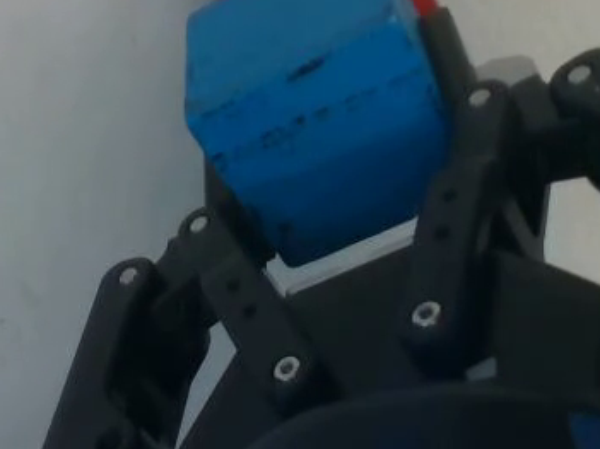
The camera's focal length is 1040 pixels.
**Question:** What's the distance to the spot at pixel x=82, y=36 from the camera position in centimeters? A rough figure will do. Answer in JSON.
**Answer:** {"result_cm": 33}

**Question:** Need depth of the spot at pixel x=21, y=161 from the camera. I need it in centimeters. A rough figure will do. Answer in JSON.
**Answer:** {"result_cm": 36}

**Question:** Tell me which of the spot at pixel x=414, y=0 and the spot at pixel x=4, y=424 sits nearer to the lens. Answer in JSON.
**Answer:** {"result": "spot at pixel x=414, y=0"}

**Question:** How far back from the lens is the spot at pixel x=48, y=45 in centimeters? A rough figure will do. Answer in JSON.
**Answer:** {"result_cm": 33}

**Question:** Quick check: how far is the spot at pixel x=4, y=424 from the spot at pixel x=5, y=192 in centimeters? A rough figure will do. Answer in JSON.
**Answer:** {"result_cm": 12}

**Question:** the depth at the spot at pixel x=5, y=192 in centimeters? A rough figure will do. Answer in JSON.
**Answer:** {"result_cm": 37}

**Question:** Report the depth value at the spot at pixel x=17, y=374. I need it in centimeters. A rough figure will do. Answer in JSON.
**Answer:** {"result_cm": 42}

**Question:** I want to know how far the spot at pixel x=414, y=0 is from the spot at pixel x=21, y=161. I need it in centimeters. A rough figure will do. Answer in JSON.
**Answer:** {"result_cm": 15}

